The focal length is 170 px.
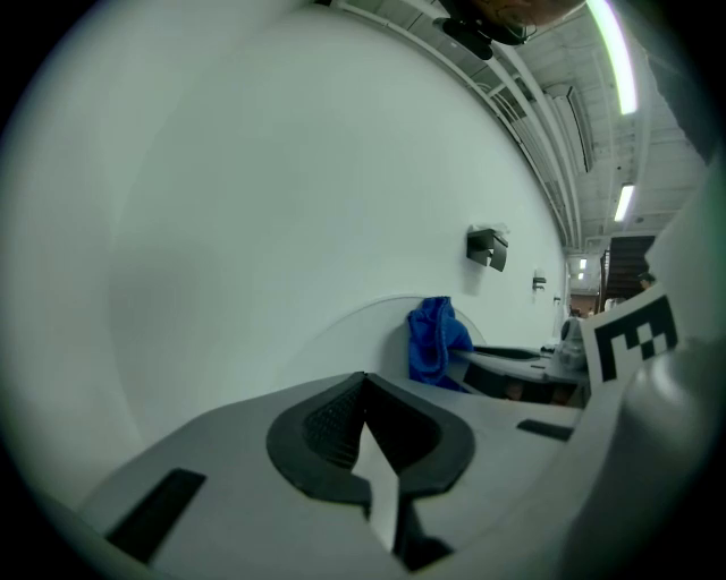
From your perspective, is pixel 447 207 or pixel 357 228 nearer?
pixel 357 228

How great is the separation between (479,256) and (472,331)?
0.312m

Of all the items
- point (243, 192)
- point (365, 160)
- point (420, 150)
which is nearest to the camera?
point (243, 192)

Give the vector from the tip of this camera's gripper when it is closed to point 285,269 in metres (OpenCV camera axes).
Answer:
(-0.171, -0.096, 0.231)

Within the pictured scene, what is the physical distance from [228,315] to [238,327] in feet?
0.108

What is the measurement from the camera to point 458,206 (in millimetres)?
573

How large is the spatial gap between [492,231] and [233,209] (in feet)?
2.541

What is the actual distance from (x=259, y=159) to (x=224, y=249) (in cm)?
22.1

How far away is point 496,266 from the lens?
21.86 inches

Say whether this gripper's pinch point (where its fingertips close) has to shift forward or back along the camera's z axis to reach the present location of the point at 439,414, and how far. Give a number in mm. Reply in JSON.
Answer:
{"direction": "back", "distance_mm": 54}

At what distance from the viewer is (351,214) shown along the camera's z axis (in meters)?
0.396

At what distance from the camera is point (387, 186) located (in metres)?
0.436

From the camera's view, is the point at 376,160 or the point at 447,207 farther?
the point at 447,207

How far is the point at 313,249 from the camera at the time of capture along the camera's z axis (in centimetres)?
36.4

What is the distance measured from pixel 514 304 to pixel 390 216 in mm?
1006

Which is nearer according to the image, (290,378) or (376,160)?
(290,378)

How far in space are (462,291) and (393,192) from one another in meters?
0.435

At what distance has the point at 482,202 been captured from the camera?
0.655 m

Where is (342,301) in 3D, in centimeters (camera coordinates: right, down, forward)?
(-4.9, 2.9, 39.7)

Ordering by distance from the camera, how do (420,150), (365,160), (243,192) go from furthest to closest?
(420,150)
(365,160)
(243,192)

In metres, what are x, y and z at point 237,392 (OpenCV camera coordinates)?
(-0.279, 0.231, 0.297)

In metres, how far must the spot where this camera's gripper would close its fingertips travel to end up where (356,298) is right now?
0.305

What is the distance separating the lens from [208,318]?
0.275 m

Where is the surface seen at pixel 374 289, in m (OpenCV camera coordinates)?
(0.031, 0.000, 0.433)

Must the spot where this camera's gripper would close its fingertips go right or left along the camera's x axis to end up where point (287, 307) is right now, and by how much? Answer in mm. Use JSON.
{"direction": "left", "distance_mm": 168}

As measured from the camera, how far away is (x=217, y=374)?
11.00 inches

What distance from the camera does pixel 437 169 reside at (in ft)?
1.711
